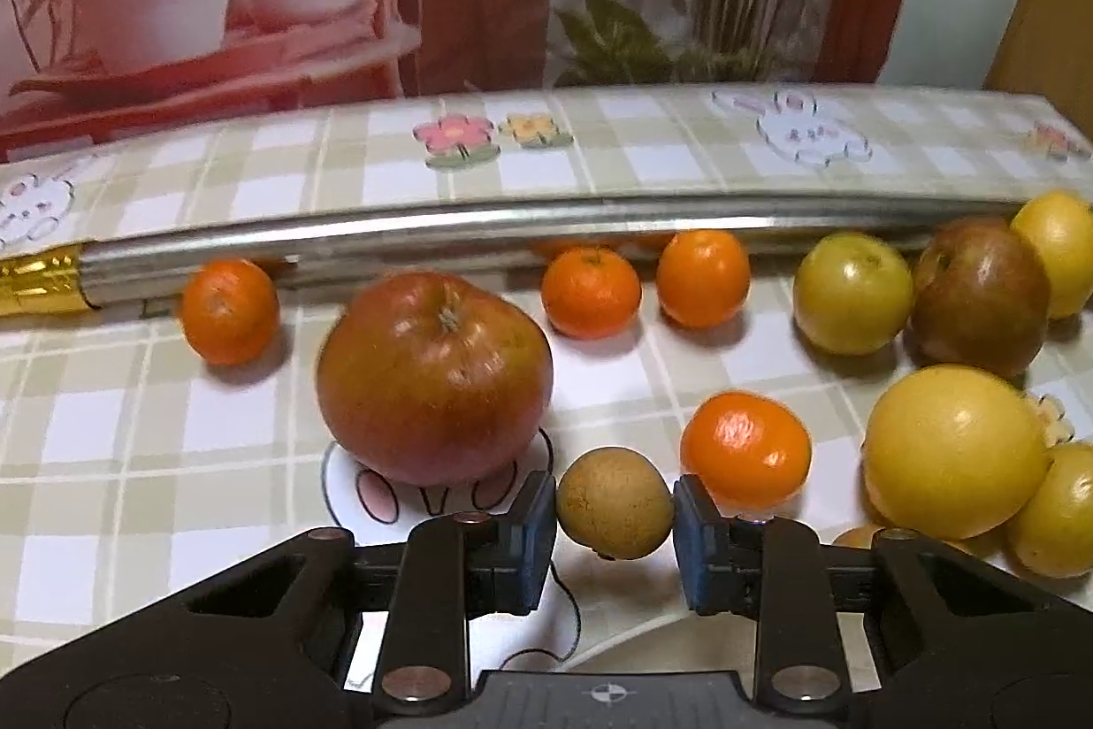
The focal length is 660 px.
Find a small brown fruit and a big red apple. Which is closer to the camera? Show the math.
Small brown fruit: pixel (614, 501), depth ≈ 12.7 cm
Big red apple: pixel (434, 387), depth ≈ 15.4 cm
Compare the depths: 12.7 < 15.4
Answer: small brown fruit
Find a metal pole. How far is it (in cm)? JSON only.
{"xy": [465, 232], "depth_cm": 22.6}
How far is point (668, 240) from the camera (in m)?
0.237
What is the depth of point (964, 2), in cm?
84.0
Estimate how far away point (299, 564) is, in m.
0.081
